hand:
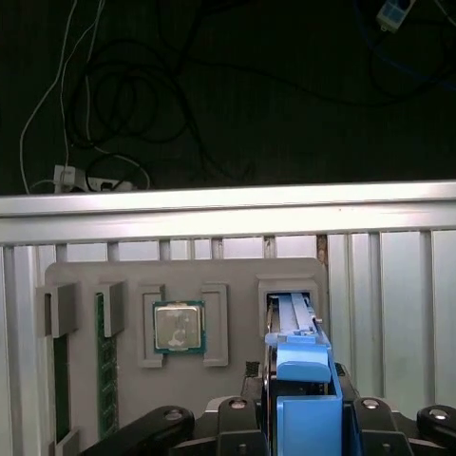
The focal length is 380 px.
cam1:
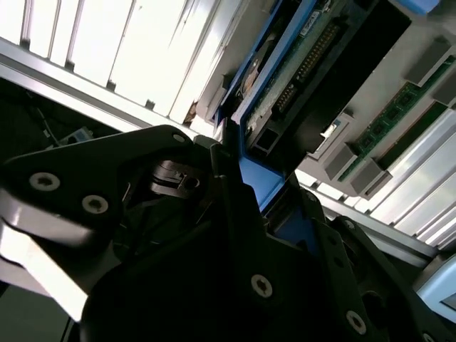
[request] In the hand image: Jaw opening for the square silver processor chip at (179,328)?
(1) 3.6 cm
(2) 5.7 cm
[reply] (1)
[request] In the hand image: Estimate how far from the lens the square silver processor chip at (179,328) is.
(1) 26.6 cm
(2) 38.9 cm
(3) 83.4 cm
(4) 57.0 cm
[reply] (1)
